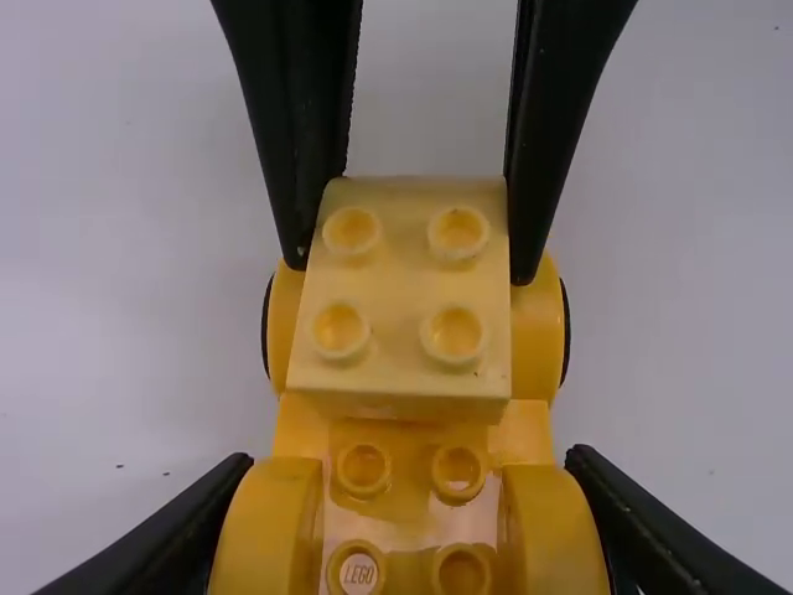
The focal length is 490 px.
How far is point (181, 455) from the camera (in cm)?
10.8
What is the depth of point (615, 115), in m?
0.167
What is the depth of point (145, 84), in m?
0.179
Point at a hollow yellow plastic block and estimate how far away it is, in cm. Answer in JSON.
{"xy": [403, 337], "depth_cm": 7.6}
